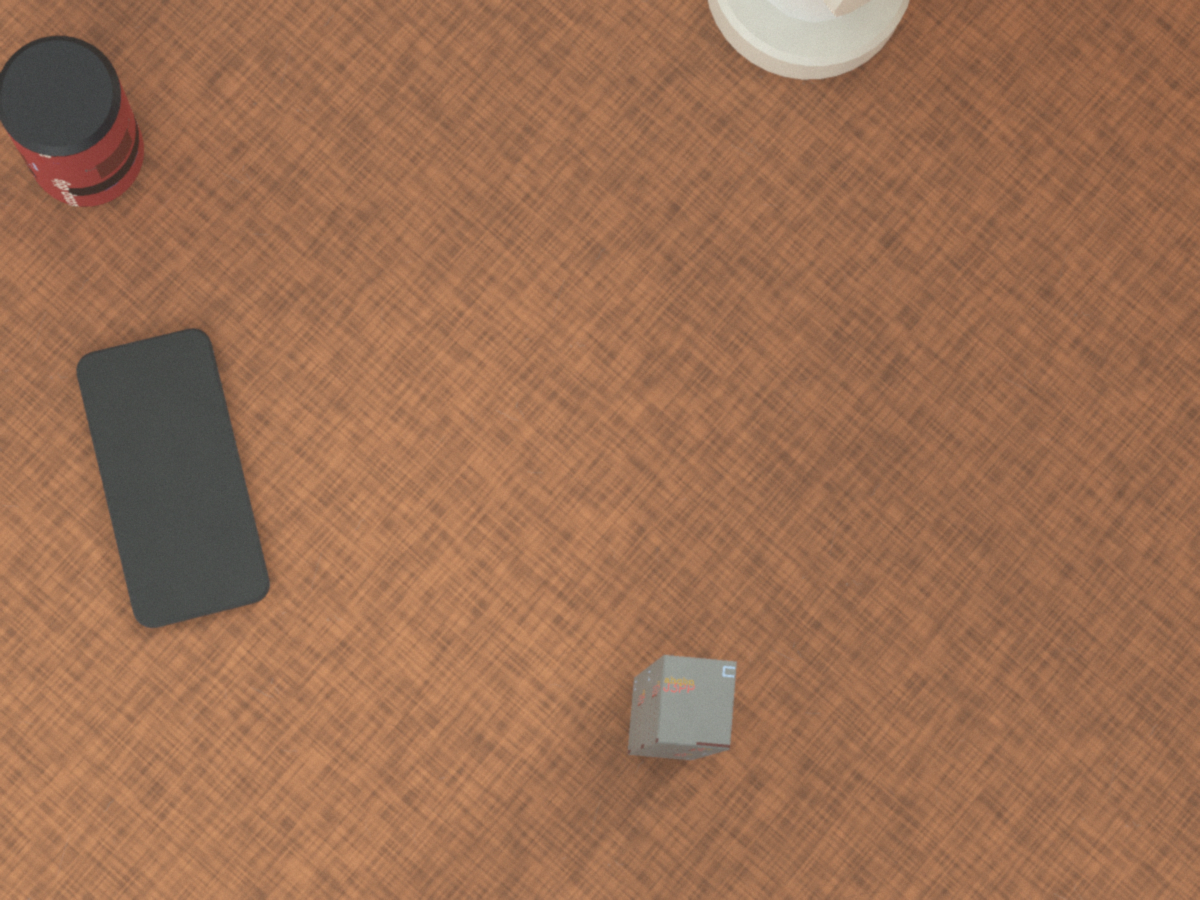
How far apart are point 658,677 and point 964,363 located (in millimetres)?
322

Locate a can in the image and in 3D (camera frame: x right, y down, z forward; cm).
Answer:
(71, 120), at (-27.9, -17.4, 138.6)

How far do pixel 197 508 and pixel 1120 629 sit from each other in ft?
1.738

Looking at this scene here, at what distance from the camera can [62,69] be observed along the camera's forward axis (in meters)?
1.390

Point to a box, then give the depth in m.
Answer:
(682, 708), 1.289 m

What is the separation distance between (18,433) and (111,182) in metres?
0.151

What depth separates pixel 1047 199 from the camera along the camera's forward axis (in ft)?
5.054

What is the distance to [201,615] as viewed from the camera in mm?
1468

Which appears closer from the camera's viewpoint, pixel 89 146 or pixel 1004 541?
pixel 89 146

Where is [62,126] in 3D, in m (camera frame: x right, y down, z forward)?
(-0.283, -0.171, 1.385)

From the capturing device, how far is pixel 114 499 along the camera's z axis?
4.830 ft

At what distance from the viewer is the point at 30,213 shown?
1.501 metres

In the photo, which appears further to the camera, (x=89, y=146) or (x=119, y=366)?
(x=119, y=366)

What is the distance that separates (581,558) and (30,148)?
1.245 feet

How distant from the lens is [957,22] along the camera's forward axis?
1552mm

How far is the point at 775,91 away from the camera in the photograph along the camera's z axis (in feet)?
5.050

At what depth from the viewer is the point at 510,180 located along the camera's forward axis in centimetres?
152.1

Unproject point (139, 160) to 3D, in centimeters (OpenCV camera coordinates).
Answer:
(-26.1, -16.4, 149.2)
